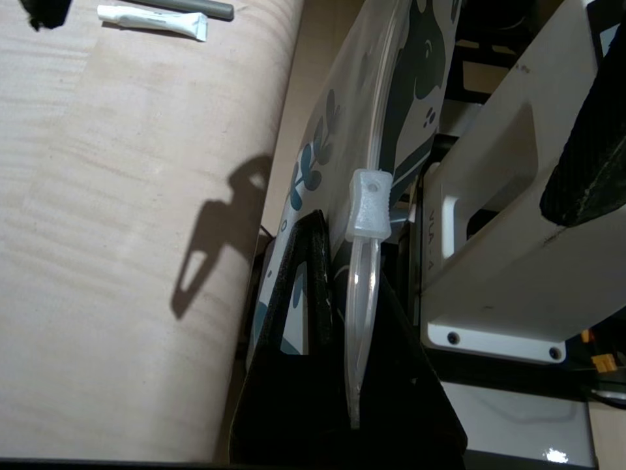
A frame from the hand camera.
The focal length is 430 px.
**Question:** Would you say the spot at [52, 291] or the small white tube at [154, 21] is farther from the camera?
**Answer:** The small white tube at [154, 21]

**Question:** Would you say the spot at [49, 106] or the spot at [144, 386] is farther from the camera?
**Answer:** The spot at [49, 106]

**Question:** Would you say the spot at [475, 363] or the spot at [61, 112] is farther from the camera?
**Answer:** The spot at [475, 363]

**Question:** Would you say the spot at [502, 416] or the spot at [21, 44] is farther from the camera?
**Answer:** The spot at [502, 416]

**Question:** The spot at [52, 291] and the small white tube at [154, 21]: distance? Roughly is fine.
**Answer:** About 0.19 m

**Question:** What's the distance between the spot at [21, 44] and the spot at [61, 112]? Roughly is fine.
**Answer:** About 0.06 m

